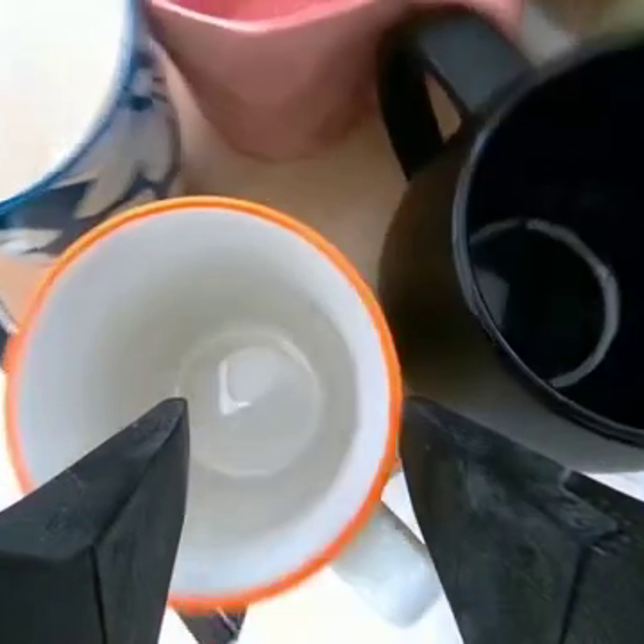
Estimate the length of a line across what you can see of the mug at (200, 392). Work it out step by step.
Real size ≈ 8.5 cm
Edge pixels: (165, 200), (240, 607)
Apparent size = sqrt((240 - 165)^2 + (607 - 200)^2) = 414 px
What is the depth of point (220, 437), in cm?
16.4
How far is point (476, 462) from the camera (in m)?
0.076
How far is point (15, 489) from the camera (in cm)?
38.3
